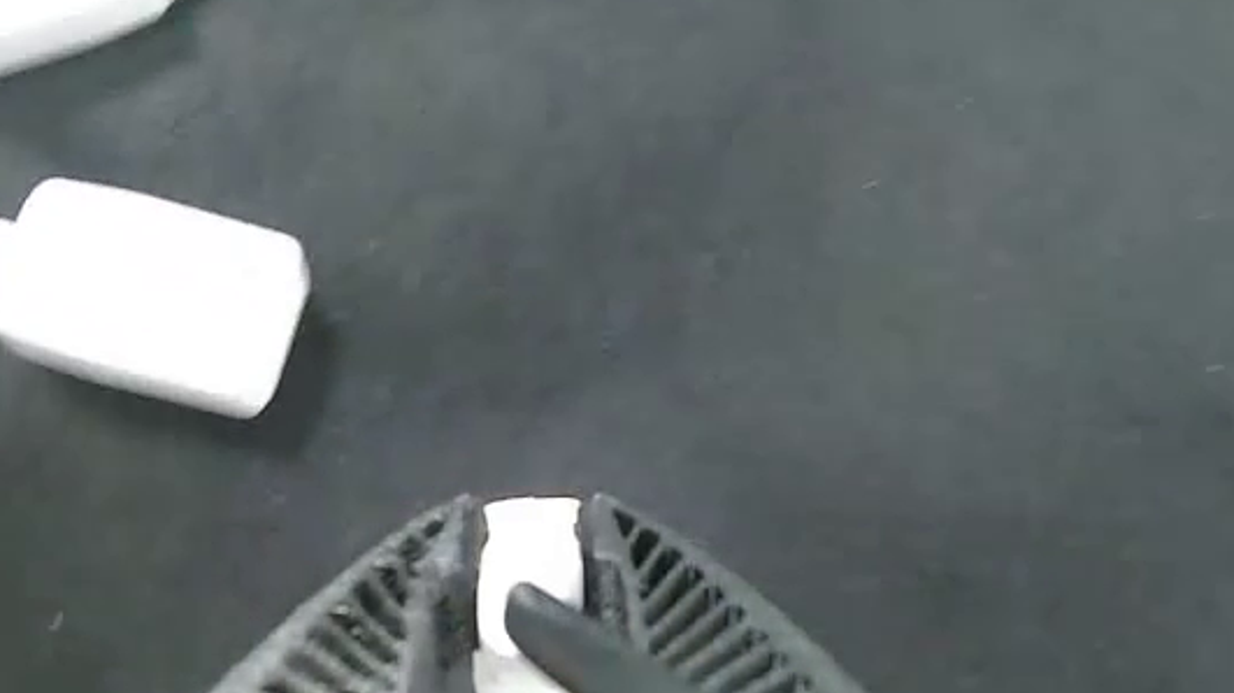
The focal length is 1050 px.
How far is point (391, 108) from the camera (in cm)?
22.4
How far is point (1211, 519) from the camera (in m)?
0.221
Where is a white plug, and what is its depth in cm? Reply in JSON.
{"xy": [122, 289], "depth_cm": 18.9}
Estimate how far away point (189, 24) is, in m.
0.223
